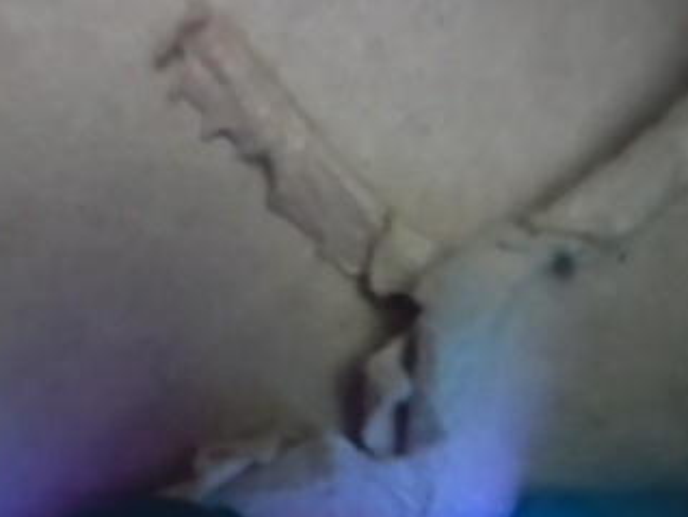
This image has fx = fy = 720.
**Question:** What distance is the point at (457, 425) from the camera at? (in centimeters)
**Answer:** 5.7 cm

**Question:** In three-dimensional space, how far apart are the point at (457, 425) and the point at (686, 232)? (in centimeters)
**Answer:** 2.3 cm

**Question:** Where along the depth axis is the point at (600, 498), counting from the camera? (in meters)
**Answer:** 0.061 m

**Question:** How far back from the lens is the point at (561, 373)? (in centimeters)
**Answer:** 5.9 cm

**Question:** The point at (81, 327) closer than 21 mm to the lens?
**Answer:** no

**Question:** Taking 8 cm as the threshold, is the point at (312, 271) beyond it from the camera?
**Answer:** no

